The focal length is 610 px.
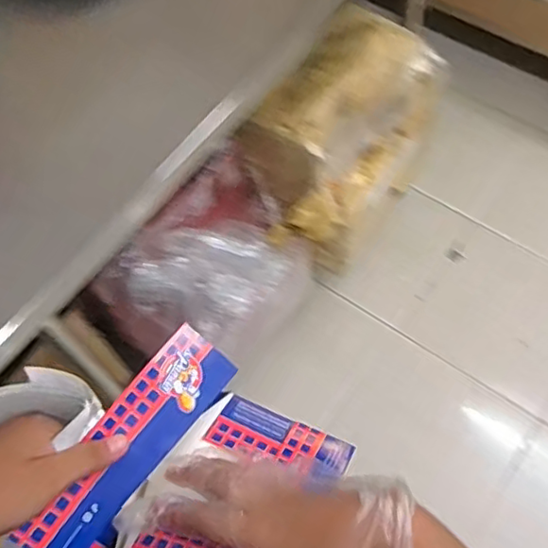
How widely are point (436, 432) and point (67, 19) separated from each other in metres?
1.091

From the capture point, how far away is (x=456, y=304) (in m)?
1.447

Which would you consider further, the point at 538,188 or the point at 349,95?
the point at 538,188

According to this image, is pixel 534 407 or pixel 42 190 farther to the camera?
pixel 534 407

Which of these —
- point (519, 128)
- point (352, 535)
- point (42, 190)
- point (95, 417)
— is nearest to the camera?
point (352, 535)

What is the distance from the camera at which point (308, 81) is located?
108.1 cm

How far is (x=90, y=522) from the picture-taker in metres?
0.386

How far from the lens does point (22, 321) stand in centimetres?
68.7

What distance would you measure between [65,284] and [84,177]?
378 mm

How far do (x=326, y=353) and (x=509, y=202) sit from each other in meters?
0.771

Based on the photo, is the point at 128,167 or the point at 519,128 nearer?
the point at 128,167

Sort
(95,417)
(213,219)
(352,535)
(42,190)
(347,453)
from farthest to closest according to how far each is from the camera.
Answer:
1. (213,219)
2. (42,190)
3. (347,453)
4. (95,417)
5. (352,535)

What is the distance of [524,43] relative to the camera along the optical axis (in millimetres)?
1608

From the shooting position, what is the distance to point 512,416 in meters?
1.318

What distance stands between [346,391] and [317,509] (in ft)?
3.566

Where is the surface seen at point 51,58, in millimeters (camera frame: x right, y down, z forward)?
(-347, -336, 999)

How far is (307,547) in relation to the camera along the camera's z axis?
337mm

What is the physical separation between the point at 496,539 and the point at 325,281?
67.7 cm

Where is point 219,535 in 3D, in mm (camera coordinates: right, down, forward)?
(-33, 160, 363)

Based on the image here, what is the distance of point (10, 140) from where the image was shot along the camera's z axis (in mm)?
996

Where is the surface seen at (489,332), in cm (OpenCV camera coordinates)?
(51.2, 13.7, 140.3)

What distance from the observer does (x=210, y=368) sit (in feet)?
1.440

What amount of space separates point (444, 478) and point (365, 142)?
76.0 cm
